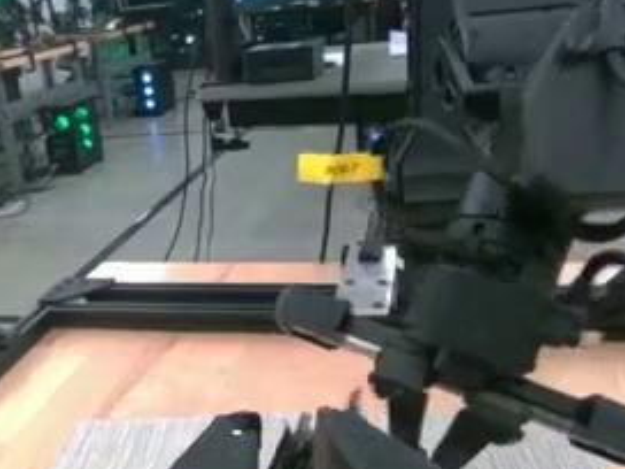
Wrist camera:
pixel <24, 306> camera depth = 300.0 cm
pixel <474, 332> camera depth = 33.1 cm
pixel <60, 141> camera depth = 504.9 cm
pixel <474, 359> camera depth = 33.9 cm
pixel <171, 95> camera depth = 553.7 cm
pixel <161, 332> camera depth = 69.8 cm
